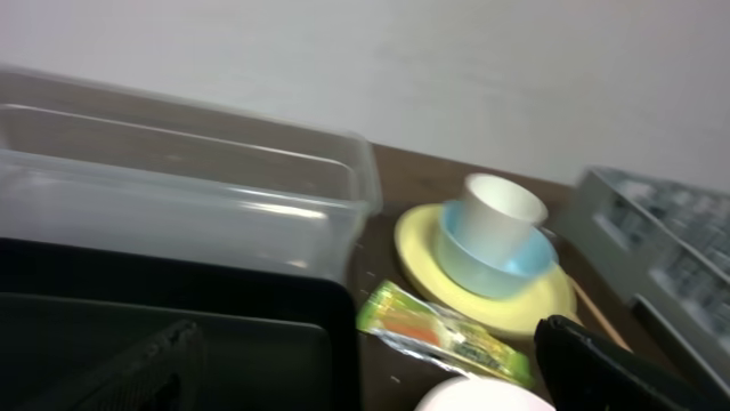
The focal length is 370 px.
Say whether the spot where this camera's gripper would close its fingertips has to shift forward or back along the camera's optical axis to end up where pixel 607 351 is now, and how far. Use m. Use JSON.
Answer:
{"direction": "back", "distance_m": 0.023}

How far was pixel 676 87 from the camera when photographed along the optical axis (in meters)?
0.593

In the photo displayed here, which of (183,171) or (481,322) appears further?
(183,171)

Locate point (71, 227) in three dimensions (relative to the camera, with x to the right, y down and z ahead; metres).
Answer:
(-0.193, 0.014, 0.239)

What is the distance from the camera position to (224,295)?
0.273 meters

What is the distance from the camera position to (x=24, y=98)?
0.318m

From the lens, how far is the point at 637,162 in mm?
663

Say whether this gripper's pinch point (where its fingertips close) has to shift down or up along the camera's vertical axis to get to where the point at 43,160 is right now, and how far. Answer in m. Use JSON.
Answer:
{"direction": "up", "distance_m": 0.060}

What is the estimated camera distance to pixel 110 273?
0.251 m

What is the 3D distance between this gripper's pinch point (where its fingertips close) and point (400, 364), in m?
0.202

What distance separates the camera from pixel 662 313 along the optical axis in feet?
1.149

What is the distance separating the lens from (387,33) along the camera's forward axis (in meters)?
0.527

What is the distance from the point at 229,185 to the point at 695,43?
70.9 centimetres

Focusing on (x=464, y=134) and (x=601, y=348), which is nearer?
(x=601, y=348)

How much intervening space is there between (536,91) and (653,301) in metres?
0.355

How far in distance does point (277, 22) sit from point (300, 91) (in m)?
0.099

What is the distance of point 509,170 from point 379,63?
29.9 cm

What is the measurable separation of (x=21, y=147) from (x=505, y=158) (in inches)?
25.12

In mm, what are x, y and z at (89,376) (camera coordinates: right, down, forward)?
(-48, 30, 64)

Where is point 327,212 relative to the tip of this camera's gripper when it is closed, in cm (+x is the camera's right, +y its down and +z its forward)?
(-2.6, -2.9, 15.7)

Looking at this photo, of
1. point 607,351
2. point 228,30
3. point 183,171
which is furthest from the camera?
point 228,30

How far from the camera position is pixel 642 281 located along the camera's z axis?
0.376 meters

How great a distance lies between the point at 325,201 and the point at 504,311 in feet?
0.693

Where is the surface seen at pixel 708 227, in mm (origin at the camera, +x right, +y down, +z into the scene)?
(517, 33, 556)

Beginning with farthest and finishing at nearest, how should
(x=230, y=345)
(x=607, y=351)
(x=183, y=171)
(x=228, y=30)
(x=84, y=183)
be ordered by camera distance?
(x=228, y=30), (x=183, y=171), (x=230, y=345), (x=84, y=183), (x=607, y=351)

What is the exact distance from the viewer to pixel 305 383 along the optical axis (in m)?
0.246

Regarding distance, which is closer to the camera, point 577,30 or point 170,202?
point 170,202
